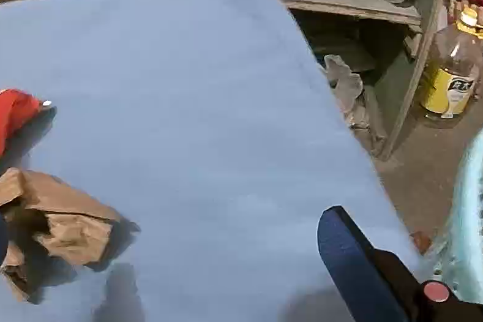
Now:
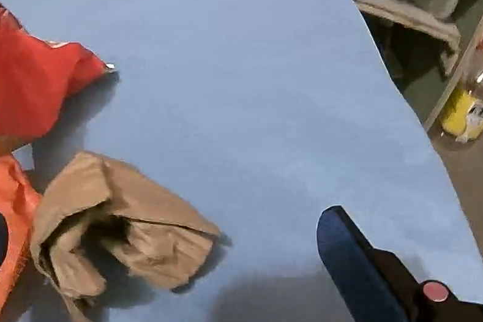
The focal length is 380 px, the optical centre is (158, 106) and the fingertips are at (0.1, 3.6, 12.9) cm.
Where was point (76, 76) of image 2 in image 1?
[15, 115]
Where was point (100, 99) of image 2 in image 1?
[40, 131]
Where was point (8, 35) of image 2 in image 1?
out of view
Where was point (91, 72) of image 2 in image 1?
[29, 110]
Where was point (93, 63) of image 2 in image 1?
[31, 103]
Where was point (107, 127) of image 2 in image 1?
[47, 153]
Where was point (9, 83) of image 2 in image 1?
out of view
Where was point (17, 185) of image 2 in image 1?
out of view
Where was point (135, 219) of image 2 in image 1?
[46, 211]
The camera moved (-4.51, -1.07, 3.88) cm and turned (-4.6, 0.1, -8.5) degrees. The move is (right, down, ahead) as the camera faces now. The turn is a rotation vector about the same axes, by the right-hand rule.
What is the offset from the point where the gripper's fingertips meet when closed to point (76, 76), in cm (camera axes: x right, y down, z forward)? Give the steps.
In image 1: (15, 115)
Lens distortion: too large to triangulate
Estimated depth ≈ 17.4 cm
Right of the camera = (x - centre x) · depth / focal length = (76 - 158) · 17.4 / 380 = -3.8 cm
Down from the camera = (y - centre y) · depth / focal length = (76 - 106) · 17.4 / 380 = -1.4 cm
From the fingertips = (right, down, depth) - fingertips = (-3.8, -1.4, 17.4) - (0.1, 3.6, 12.9) = (-3.9, -5.0, 4.5) cm
Between the fingers? no
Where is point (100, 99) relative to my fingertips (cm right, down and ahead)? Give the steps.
In image 1: (40, 131)
Lens distortion: too large to triangulate
Estimated depth ≈ 19.8 cm
Right of the camera = (x - centre x) · depth / focal length = (100 - 158) · 19.8 / 380 = -3.0 cm
Down from the camera = (y - centre y) · depth / focal length = (99 - 106) · 19.8 / 380 = -0.4 cm
From the fingertips = (right, down, depth) - fingertips = (-3.0, -0.4, 19.8) - (0.1, 3.6, 12.9) = (-3.1, -4.0, 6.9) cm
Between the fingers? no
